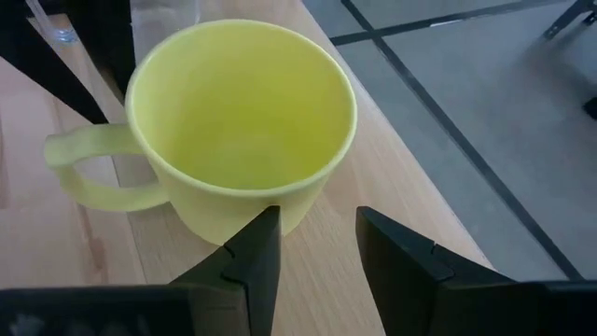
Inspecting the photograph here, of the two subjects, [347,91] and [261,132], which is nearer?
[347,91]

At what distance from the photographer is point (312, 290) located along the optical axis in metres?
0.172

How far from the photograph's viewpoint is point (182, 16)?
22.6 cm

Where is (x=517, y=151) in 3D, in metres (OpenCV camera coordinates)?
(1.235, -0.082, 1.683)

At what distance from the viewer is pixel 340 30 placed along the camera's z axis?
6.328 feet

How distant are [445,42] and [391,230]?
2373mm

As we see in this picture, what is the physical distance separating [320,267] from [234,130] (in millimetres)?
95

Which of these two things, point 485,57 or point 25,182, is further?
point 485,57

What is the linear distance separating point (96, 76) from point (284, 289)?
0.383m

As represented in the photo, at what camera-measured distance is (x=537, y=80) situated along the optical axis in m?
2.033

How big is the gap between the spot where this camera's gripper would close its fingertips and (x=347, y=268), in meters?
0.087

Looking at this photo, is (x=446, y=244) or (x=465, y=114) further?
(x=465, y=114)

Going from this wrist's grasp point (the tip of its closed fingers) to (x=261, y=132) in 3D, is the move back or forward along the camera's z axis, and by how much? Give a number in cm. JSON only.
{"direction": "forward", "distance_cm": 6.7}

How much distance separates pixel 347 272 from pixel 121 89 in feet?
0.490

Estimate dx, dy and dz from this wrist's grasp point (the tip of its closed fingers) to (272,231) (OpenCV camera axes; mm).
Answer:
(-17, -1, -27)

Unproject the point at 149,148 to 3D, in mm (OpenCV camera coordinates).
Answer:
(-47, -6, 97)

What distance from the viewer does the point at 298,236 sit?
0.186 m

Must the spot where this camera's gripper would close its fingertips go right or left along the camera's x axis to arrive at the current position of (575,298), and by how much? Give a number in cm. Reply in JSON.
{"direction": "right", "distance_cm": 2.3}

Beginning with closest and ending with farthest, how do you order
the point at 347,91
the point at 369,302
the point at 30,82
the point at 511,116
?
the point at 347,91 < the point at 369,302 < the point at 30,82 < the point at 511,116

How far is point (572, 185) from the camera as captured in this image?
1.635m

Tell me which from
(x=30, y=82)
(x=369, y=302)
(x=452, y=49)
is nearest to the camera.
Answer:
(x=369, y=302)

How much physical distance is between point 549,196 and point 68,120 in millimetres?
2016

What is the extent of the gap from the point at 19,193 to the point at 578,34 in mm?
3492

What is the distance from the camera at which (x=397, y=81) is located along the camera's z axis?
178.1 cm

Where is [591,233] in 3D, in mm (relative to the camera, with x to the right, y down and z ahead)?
(1474, 337, 1503)

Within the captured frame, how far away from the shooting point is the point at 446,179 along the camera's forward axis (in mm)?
1492

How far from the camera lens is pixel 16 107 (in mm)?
351
